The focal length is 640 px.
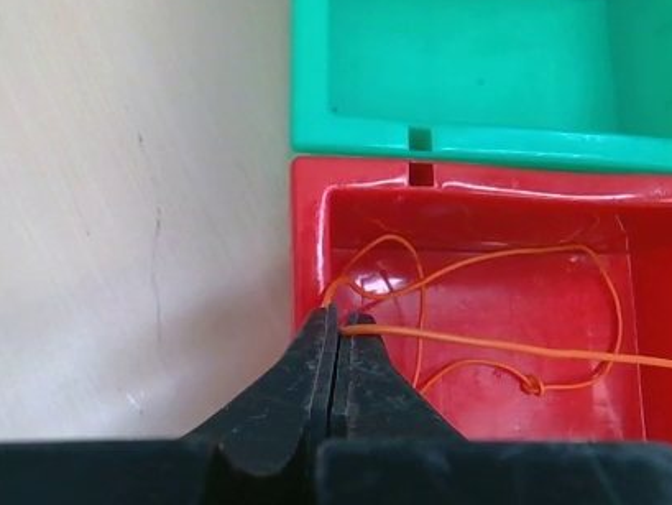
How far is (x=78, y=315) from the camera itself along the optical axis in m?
0.22

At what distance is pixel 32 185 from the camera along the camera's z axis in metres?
0.23

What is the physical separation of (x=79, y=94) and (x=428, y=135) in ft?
0.45

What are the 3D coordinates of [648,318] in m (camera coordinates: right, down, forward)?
(0.128, 0.027, 0.256)

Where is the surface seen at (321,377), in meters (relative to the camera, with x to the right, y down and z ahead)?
(-0.002, 0.020, 0.101)

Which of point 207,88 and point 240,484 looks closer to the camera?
point 240,484

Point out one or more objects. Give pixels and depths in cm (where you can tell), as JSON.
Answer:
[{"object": "red bin", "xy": [513, 173], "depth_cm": 17.9}, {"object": "thin red-orange wire", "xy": [497, 344]}]

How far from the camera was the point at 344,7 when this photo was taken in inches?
10.23

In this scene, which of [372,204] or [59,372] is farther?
[59,372]

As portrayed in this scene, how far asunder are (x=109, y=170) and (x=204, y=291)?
0.182 feet

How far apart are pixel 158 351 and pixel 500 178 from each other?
0.429 ft

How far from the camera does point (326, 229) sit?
0.17 m

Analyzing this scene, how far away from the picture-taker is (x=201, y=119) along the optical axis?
24.4 centimetres

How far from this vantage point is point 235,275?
0.778 ft

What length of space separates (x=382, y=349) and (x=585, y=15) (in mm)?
234

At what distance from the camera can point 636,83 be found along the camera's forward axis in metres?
0.27

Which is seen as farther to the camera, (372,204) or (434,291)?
(434,291)

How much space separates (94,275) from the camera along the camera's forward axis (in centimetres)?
22.8
